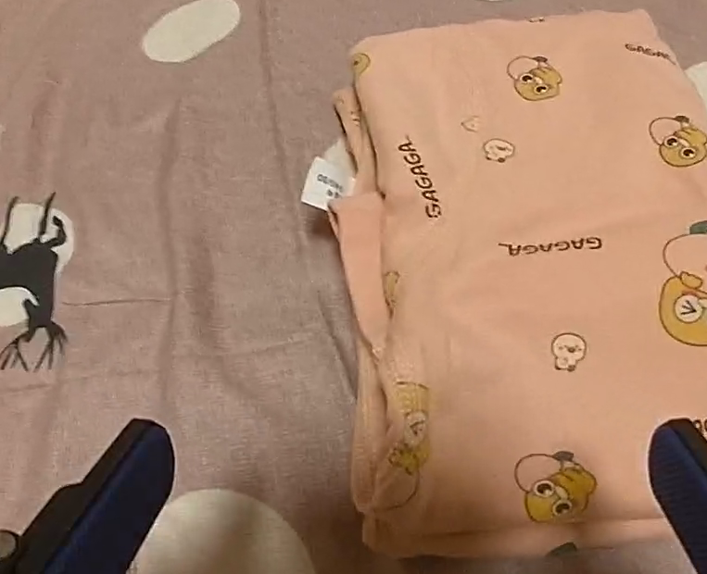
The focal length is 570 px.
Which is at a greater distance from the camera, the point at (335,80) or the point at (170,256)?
point at (335,80)
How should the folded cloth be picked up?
Grip all the layers together so it stays folded.
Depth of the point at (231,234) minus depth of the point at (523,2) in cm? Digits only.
-7.4
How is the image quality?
Somewhat soft, with warm, dim lighting.
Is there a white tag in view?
Yes, a small one.
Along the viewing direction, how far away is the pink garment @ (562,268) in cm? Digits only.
18.4
